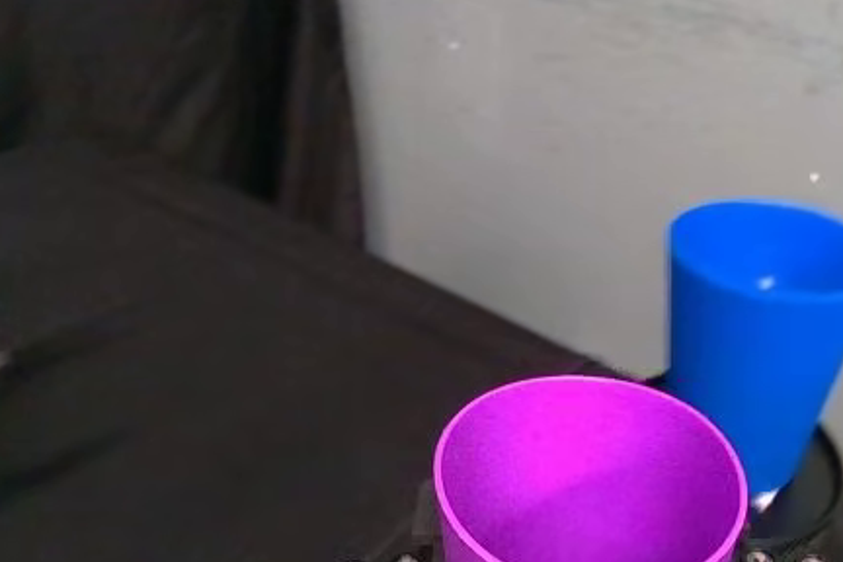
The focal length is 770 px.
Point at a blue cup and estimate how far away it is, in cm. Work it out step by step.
Position in the image: (779, 346)
Edges: (670, 301), (835, 375)
Apparent span = √((835 - 670)² + (375 - 301)²) = 181 px
Physical span ≈ 5.1 cm
Distance = focal length · physical span / apparent span = 770 · 5.1 / 181 = 21.7 cm
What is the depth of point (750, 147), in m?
0.645
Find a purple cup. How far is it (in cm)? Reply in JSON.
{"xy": [574, 467], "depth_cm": 15.4}
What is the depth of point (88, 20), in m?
0.717
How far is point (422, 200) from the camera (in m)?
0.964
